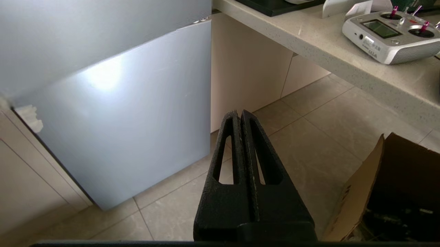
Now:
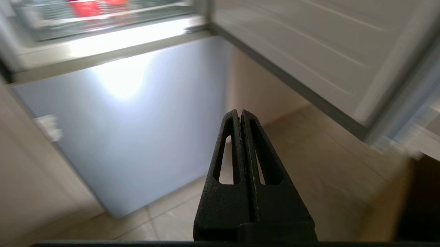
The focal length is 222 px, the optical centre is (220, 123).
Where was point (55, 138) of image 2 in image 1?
[36, 130]
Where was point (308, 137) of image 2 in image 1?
[291, 124]
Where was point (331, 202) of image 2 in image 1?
[313, 185]
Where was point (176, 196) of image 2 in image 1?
[164, 186]
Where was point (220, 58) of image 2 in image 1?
[202, 47]
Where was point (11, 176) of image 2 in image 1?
out of view
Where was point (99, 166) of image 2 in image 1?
[85, 158]
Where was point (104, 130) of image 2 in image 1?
[88, 121]
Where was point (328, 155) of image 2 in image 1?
[310, 141]
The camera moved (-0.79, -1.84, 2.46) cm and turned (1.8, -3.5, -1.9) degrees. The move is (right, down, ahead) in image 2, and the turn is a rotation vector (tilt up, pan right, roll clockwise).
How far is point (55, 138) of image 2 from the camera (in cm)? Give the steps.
Match in image 1: (36, 130)
Lens distortion: small
Without the rotation = (36, 130) rotated by (-1.8, 3.5, 1.9) degrees = (57, 131)
Parallax in y = 131 - 138 = -7 px, too small to triangulate
Depth by eye ≈ 63.8 cm
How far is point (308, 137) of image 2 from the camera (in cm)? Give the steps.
Match in image 1: (291, 124)
Lens distortion: small
Without the rotation = (291, 124) rotated by (-1.8, 3.5, 1.9) degrees = (306, 134)
Parallax in y = 134 - 137 = -3 px, too small to triangulate
Depth by eye ≈ 149.0 cm
